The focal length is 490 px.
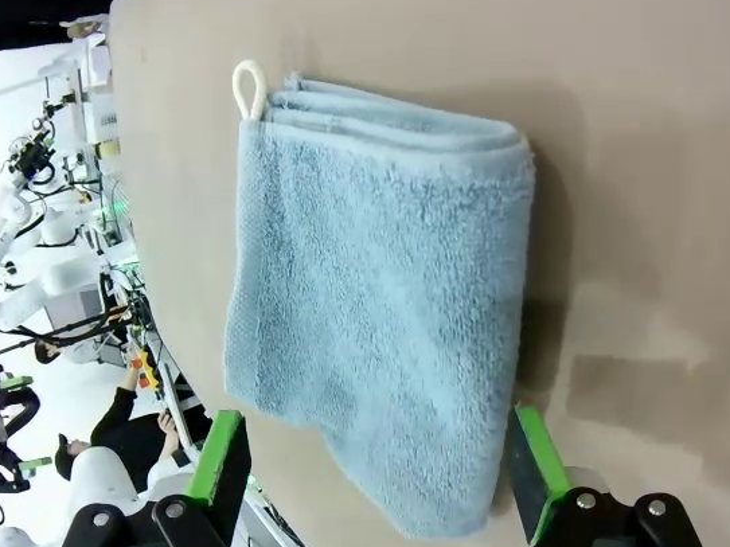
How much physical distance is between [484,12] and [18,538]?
114.1 centimetres

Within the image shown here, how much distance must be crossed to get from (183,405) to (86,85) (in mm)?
1427

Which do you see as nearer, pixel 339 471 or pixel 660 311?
pixel 660 311

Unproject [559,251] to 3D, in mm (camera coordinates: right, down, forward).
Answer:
(58, -7, 138)

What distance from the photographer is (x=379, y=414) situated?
20.1cm

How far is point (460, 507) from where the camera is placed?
0.562 ft

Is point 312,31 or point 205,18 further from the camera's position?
point 205,18

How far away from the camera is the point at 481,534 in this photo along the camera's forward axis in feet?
0.682

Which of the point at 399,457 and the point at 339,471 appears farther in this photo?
the point at 339,471

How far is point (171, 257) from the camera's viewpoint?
56.9cm

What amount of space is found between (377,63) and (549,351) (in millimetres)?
125

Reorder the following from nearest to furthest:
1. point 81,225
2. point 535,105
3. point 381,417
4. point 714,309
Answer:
point 714,309 < point 535,105 < point 381,417 < point 81,225

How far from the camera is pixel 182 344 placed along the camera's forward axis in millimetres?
665

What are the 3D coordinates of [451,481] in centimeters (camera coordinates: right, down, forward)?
(3.3, 7.8, 17.0)

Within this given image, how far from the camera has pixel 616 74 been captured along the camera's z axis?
4.21 inches

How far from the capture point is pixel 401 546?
0.920 feet

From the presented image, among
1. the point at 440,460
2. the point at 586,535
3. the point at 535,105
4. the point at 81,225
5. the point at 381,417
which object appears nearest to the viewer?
the point at 586,535

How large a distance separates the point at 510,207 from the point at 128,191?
75.3 centimetres

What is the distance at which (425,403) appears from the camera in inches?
6.83

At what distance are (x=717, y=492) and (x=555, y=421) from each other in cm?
6.3

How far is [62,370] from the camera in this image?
3.631 metres

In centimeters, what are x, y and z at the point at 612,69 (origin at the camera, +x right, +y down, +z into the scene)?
(6.4, -5.3, 10.7)

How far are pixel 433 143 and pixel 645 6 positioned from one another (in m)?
0.074
